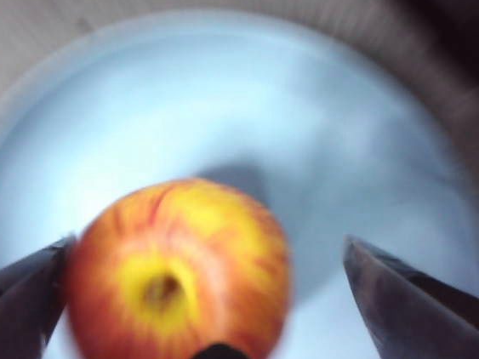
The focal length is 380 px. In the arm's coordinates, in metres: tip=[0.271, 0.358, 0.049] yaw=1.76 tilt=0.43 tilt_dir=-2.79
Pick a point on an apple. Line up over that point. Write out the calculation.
Apple: at (177, 279)
Where the gripper would land: (216, 263)
Gap right in the image ~ -0.008 m
Gap up in the image ~ 0.001 m
Image right, in the arm's axes = (cos(yaw), sin(yaw)) = (cos(1.76), sin(1.76)) = (-0.188, 0.982)
Image up, in the arm's axes = (-sin(yaw), cos(yaw)) = (-0.982, -0.188)
Move = gap right * image right + gap up * image up = -0.008 * (-0.188, 0.982) + 0.001 * (-0.982, -0.188) = (0.001, -0.008) m
Goal = tip + move = (0.271, 0.358) + (0.001, -0.008) = (0.272, 0.350) m
Length of the move = sqrt(0.001**2 + (-0.008)**2) = 0.008 m
Lined up before moving (within 0.02 m)? 0.008 < 0.02, so yes
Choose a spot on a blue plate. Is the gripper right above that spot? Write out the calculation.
Blue plate: at (276, 104)
Where the gripper would land: (216, 263)
Gap right in the image ~ 0.021 m
Gap up in the image ~ 0.058 m
Image right, in the arm's axes = (cos(yaw), sin(yaw)) = (cos(1.76), sin(1.76)) = (-0.188, 0.982)
Image up, in the arm's axes = (-sin(yaw), cos(yaw)) = (-0.982, -0.188)
Move = gap right * image right + gap up * image up = 0.021 * (-0.188, 0.982) + 0.058 * (-0.982, -0.188) = (-0.061, 0.010) m
Goal = tip + move = (0.271, 0.358) + (-0.061, 0.010) = (0.210, 0.368) m
Length of the move = sqrt((-0.061)**2 + 0.010**2) = 0.062 m
Lined up (within 0.02 m)? 0.062 >= 0.02, so no
